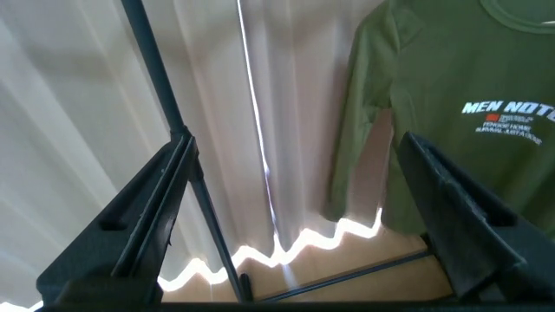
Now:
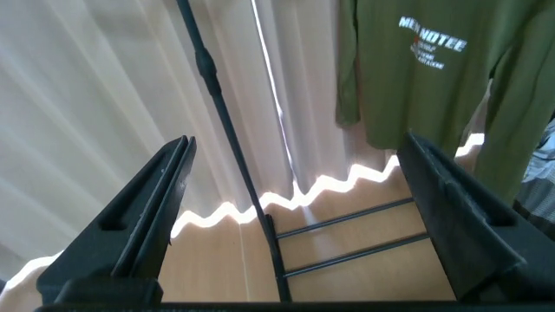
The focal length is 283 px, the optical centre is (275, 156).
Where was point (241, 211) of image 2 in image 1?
[213, 270]
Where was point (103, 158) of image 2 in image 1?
[39, 216]
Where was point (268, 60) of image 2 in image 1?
[259, 114]
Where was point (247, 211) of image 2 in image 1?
[219, 270]
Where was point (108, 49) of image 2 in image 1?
[50, 94]
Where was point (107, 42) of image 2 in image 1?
[49, 84]
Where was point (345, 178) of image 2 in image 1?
[331, 235]
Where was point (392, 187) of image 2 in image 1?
[380, 245]
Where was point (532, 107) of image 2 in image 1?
out of view
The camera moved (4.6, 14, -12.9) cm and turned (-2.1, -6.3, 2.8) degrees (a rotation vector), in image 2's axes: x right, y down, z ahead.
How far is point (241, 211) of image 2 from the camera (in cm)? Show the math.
In image 1: (213, 270)
Lens distortion: small
Corrected for the turn = (213, 270) rotated by (2.1, 6.3, -2.8) degrees = (251, 258)
Shift in y = 258 - 211 = 47 px
Pixels from centre = 258 - 156 = 102 px
Depth = (focal length * move down - pixels from centre * move ahead) / shift = (283 * 14 - 102 * (-12.9)) / 47 = (3962 - (-1315.8)) / 47 = 5277.8 / 47 = 112.3 cm
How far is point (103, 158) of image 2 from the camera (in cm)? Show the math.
In image 1: (39, 216)
Lens distortion: small
Corrected for the turn = (39, 216) rotated by (2.1, 6.3, -2.8) degrees = (92, 211)
Shift in y = 211 - 158 = 53 px
Pixels from centre = 211 - 156 = 55 px
Depth = (focal length * move down - pixels from centre * move ahead) / shift = (283 * 14 - 55 * (-12.9)) / 53 = (3962 - (-709.5)) / 53 = 4671.5 / 53 = 88.1 cm
